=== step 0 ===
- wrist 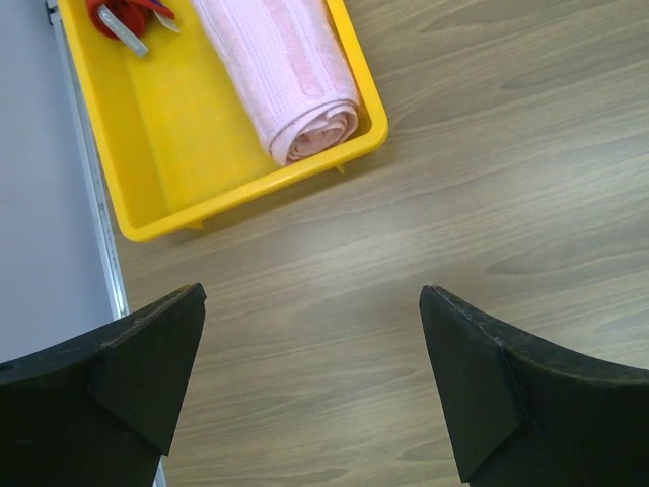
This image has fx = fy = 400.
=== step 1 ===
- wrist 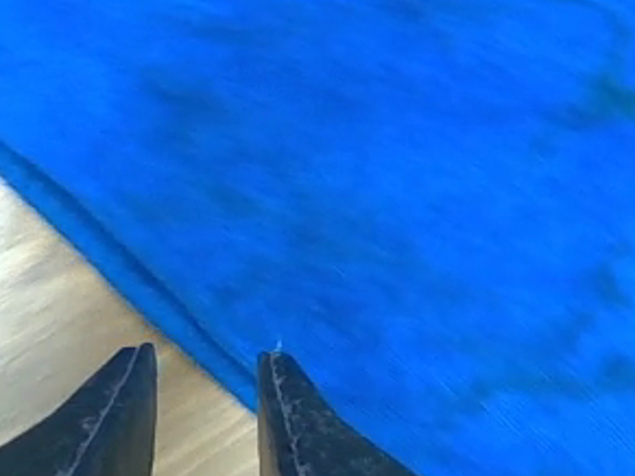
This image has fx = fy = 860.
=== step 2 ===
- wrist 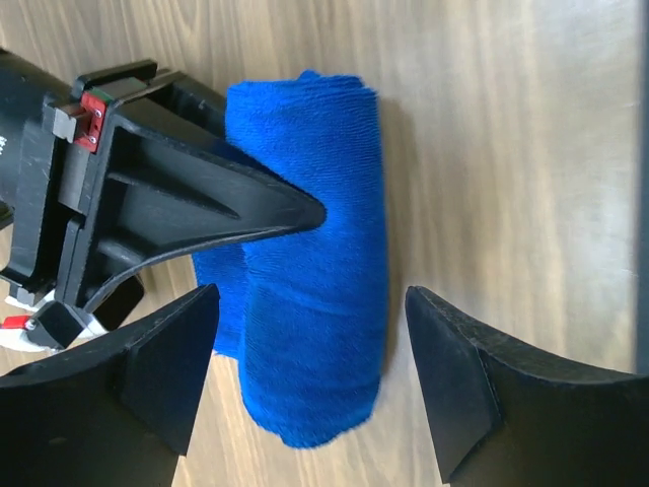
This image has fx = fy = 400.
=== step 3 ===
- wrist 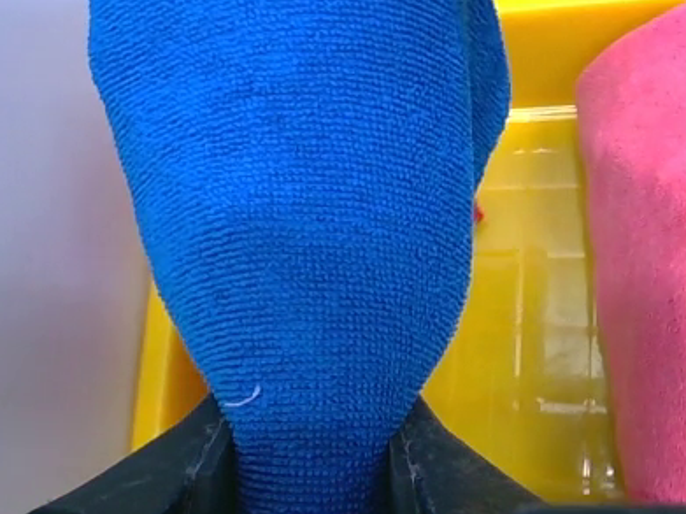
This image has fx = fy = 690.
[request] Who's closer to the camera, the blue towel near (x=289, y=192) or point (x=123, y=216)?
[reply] the blue towel near (x=289, y=192)
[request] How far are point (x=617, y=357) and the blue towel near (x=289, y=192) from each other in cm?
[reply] about 14.5 centimetres
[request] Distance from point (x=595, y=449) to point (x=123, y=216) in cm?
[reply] about 18.3 centimetres
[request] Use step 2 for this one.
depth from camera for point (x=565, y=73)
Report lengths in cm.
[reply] about 14.4 centimetres
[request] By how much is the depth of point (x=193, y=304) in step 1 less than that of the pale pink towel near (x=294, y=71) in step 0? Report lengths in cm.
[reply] 11.4 centimetres
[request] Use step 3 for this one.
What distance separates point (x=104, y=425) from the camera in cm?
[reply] about 23.0 centimetres
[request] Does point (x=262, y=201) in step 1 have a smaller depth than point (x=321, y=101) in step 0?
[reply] yep
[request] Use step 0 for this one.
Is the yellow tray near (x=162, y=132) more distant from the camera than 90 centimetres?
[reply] nope
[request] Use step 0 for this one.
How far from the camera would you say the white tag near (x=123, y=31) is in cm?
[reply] about 38.1 centimetres
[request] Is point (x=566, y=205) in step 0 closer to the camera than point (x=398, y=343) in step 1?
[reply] nope
